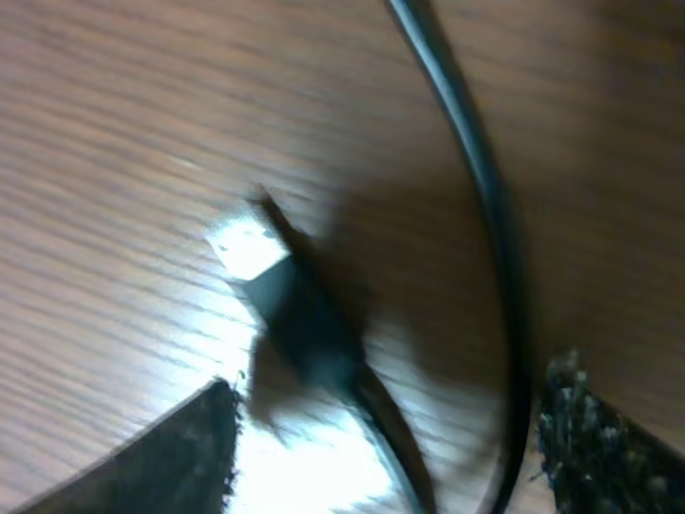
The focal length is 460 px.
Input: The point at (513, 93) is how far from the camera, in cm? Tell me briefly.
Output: 8.5 cm or so.
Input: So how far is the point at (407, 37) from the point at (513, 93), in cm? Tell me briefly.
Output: About 2.3 cm, straight-line.
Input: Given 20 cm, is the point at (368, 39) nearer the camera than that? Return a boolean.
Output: True
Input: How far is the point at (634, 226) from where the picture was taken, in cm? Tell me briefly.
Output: Looks like 8.4 cm.
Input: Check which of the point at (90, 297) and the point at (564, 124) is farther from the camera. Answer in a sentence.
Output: The point at (90, 297), it's more distant.
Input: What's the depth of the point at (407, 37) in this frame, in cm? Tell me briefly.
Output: Looks like 8.7 cm.
